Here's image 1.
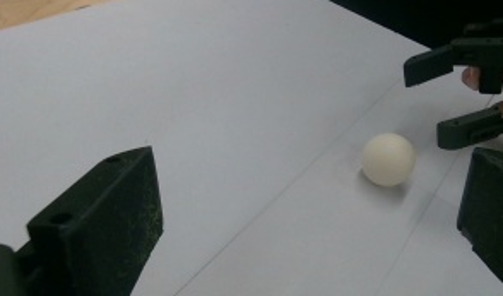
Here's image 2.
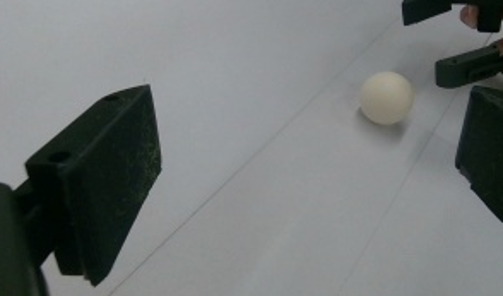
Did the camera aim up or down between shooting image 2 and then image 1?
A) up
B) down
A
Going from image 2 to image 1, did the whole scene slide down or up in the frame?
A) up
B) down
B
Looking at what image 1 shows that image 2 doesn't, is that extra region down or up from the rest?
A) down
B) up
B
